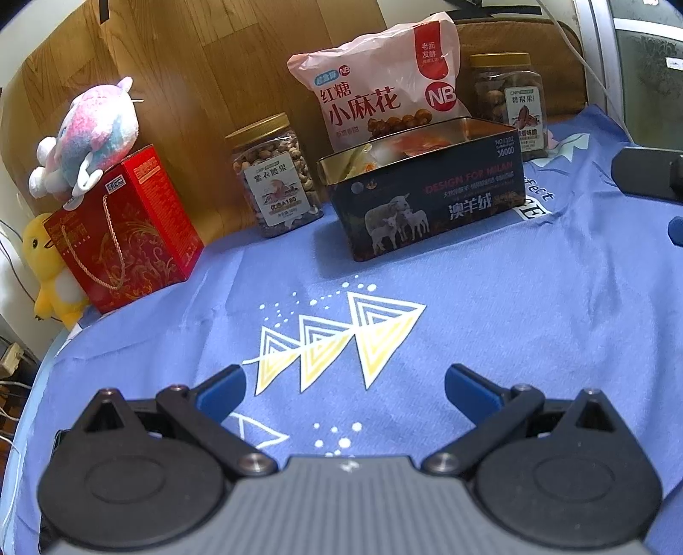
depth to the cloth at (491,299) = 22.0 cm.
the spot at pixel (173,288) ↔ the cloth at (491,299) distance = 38.5 cm.
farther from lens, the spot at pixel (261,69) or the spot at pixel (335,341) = The spot at pixel (261,69).
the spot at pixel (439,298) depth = 23.7 cm.
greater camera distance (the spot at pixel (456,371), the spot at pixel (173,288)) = The spot at pixel (173,288).
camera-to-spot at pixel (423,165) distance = 26.1 cm.
